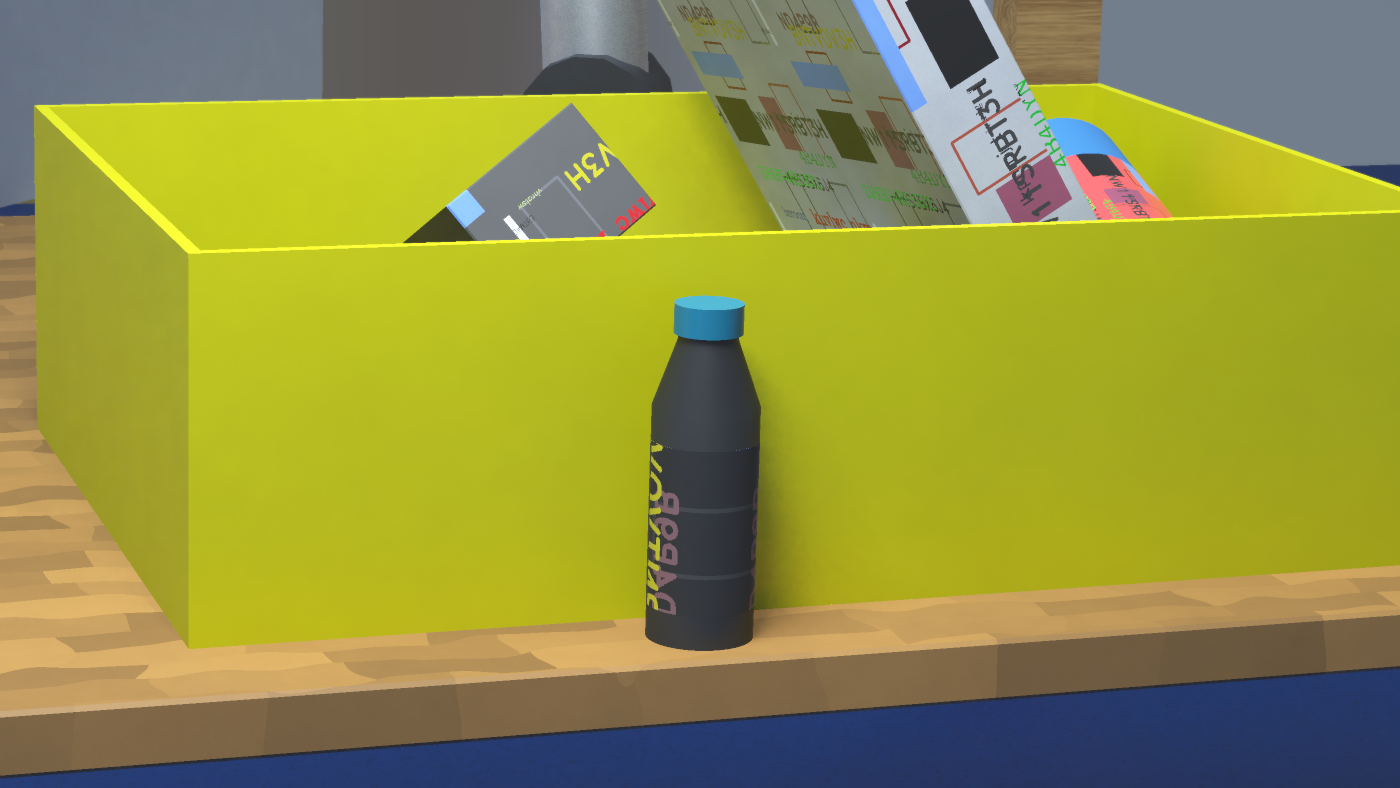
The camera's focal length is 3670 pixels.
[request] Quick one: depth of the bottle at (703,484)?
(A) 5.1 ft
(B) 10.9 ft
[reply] (A)
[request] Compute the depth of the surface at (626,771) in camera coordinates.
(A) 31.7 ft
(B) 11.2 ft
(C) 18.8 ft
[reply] (B)
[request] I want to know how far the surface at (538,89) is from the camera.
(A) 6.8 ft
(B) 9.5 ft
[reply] (A)
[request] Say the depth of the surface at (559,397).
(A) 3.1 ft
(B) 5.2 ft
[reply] (B)
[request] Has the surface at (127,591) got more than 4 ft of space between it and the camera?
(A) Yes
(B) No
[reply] (A)
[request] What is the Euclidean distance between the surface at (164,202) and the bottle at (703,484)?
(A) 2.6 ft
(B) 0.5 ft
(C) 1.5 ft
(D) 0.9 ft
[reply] (C)
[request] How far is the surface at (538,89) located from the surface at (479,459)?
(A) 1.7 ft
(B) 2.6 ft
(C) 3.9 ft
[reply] (A)
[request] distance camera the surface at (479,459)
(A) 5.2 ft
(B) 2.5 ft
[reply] (A)
